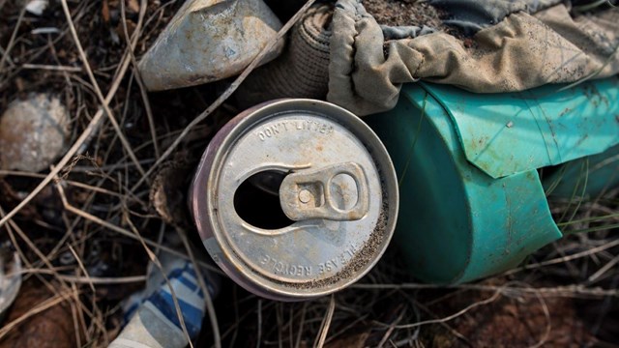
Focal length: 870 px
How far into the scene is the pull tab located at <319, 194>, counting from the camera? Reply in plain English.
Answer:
The camera is 24.4cm from the pull tab located at <319, 194>.
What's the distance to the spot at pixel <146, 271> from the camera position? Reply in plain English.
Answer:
Around 30.7cm.
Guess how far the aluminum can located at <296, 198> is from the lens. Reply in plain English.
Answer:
Roughly 24.2cm.
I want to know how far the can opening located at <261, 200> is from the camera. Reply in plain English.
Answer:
28.4cm.
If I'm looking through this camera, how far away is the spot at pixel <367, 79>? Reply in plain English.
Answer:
It's 25.6cm away.
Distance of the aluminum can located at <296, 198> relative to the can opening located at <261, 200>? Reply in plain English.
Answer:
4.4cm
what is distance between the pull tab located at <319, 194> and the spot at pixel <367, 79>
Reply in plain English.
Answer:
Around 3.9cm, point to point.
